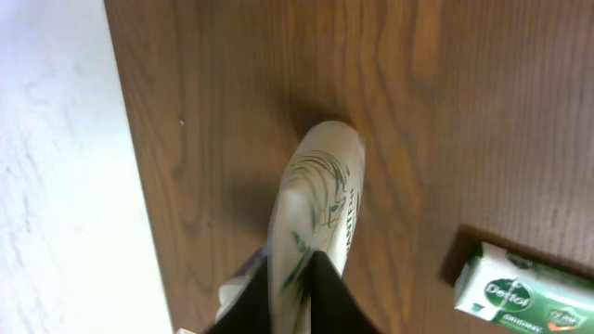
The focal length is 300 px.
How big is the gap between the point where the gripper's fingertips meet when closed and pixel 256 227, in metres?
0.250

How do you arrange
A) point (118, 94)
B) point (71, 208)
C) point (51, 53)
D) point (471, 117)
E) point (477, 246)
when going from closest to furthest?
point (471, 117)
point (477, 246)
point (51, 53)
point (71, 208)
point (118, 94)

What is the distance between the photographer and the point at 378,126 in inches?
9.63

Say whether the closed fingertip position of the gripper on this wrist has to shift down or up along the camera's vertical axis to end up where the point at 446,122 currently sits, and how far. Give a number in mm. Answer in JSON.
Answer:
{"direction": "up", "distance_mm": 66}

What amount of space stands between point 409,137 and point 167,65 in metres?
0.259

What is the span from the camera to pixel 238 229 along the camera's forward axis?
35.3 cm

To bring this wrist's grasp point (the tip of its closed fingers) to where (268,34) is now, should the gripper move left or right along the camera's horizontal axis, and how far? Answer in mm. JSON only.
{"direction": "left", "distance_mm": 22}

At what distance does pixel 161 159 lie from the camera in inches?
14.73

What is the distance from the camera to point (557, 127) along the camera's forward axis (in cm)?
19.4

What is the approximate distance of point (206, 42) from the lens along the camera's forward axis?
0.292 m

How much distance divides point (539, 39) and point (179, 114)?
0.320m

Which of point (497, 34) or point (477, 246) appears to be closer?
point (497, 34)

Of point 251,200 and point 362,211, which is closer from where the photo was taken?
point 362,211

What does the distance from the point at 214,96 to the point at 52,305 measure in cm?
28.8

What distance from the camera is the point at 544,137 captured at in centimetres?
19.8

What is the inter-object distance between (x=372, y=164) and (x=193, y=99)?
0.199 m

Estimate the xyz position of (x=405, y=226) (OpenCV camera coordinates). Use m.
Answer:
(0.096, 0.053, 0.260)

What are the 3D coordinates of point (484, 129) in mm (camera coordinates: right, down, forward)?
(135, -26, 212)

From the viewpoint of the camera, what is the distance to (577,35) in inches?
6.96

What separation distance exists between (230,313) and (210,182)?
0.298 meters

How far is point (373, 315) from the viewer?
0.998 ft

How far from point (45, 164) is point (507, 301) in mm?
431

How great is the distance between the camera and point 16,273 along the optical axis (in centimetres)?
29.4

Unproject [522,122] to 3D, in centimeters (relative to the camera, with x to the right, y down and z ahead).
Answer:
(15.4, -2.9, 20.1)

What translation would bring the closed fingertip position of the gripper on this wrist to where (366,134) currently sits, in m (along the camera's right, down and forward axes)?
(0.060, -0.060, 0.156)

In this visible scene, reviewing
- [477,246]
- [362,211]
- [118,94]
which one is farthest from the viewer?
[118,94]

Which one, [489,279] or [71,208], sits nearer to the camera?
[489,279]
